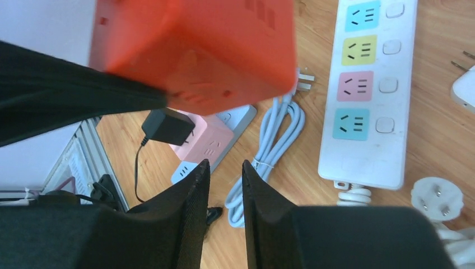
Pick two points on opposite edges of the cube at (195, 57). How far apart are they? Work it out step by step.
True span ≈ 7.2 cm
Endpoints: (97, 57), (296, 57)
Span in the image = 296 − 97 = 199 px
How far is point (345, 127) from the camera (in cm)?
25.6
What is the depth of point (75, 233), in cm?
3.2
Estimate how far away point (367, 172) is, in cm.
23.7
